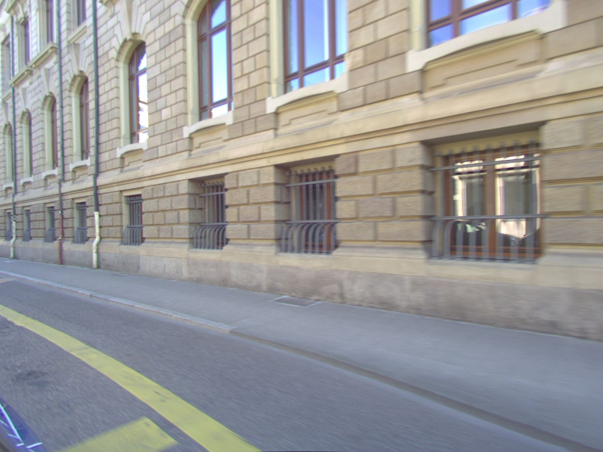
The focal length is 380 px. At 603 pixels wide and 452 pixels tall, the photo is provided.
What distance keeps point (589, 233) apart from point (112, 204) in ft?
42.9

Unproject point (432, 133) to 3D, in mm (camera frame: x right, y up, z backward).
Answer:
(2002, 1367, -5714)

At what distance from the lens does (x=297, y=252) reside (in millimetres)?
8137

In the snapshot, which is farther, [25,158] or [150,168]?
[25,158]

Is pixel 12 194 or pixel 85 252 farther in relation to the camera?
pixel 12 194

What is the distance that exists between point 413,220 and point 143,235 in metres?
8.64

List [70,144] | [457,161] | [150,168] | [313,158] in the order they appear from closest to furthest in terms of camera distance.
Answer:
[457,161]
[313,158]
[150,168]
[70,144]

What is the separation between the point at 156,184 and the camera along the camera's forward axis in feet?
36.2

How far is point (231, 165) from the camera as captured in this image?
8762 millimetres

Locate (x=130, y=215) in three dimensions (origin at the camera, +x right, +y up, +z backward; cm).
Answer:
(-584, 34, -1284)

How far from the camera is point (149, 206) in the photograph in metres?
11.2

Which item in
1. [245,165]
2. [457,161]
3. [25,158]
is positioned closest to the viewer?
[457,161]

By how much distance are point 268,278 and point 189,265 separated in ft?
9.88

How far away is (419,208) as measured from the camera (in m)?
5.84

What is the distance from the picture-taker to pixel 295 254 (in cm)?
792

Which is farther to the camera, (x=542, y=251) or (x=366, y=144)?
(x=366, y=144)

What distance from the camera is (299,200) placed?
806cm

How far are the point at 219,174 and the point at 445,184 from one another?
526 centimetres

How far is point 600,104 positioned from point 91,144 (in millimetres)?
17518

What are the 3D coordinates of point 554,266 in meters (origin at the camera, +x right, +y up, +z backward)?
(3.12, -0.49, -4.64)

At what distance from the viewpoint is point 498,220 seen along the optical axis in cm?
580

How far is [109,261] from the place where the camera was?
1298 cm

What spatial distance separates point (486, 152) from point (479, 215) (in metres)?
0.97
